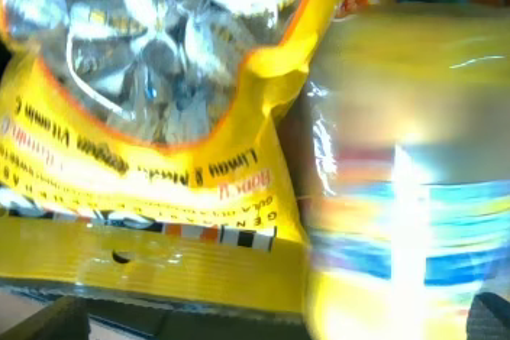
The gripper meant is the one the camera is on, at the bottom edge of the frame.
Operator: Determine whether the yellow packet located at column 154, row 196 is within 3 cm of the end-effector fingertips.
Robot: no
